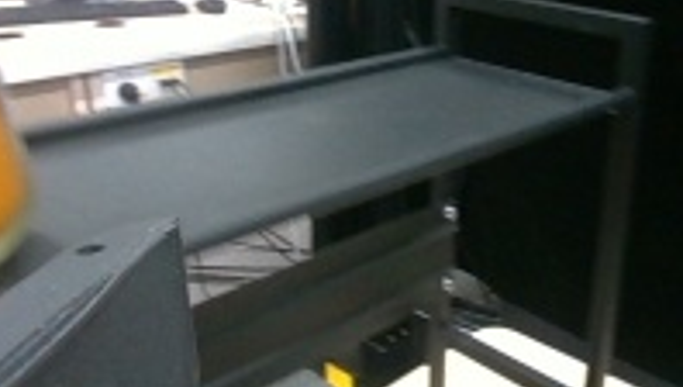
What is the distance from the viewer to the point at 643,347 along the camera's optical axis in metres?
1.255

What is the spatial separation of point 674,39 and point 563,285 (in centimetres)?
50.7

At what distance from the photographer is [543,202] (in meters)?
1.349

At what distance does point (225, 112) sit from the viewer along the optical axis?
323mm

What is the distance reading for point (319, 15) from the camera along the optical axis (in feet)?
4.155

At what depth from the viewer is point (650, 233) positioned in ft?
3.892

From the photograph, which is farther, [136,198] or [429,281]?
[429,281]

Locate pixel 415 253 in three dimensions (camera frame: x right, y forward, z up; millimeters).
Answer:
(40, 398, -32)

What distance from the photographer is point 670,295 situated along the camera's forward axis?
46.61 inches

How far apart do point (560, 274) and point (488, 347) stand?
96.3cm

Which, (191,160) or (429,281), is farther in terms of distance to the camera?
(429,281)

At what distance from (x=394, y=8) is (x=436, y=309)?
0.920 m

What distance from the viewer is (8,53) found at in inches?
58.44

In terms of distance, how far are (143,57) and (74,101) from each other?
0.156 metres

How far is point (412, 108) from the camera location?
320mm

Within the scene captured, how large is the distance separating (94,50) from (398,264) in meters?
1.292

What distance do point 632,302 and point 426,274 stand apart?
0.969 metres

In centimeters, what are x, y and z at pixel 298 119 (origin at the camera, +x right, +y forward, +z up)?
(-1.6, 31.2, 3.0)

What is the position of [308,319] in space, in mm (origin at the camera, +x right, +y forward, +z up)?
(-14, 363, -59)

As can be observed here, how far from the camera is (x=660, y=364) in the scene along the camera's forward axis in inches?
48.65
